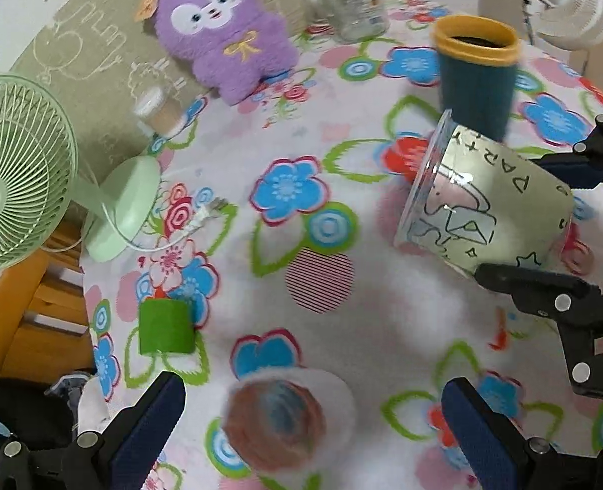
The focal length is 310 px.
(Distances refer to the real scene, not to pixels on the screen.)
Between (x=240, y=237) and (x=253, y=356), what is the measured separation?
0.114m

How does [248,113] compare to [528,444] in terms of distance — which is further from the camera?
[248,113]

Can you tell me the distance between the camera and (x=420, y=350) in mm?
195

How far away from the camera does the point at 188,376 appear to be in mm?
259

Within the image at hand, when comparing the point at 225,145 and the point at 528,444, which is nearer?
the point at 528,444

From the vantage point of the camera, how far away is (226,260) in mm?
292

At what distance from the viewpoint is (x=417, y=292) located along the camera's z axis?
0.213 meters

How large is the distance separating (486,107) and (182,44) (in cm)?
35.7

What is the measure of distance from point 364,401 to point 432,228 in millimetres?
133

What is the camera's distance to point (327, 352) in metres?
0.220

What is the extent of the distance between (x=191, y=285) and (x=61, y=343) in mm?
630

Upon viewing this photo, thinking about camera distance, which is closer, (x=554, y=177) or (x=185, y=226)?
(x=554, y=177)

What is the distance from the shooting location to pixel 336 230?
0.258 m

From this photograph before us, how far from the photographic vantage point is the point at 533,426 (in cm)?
14.0

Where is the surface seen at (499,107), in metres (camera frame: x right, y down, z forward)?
(0.153, -0.115, 0.191)

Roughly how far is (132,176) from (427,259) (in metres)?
0.405

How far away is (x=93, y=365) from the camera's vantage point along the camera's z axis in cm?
71.0

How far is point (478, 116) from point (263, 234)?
218 mm

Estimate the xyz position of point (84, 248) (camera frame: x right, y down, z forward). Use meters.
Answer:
(-0.367, -0.007, 0.430)

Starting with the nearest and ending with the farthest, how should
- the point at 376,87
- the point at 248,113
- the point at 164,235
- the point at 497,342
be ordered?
the point at 497,342
the point at 376,87
the point at 164,235
the point at 248,113

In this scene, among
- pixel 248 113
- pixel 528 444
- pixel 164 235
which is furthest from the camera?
pixel 248 113

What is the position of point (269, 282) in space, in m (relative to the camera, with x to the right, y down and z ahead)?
(-0.027, 0.032, 0.263)

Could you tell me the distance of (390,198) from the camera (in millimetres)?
251
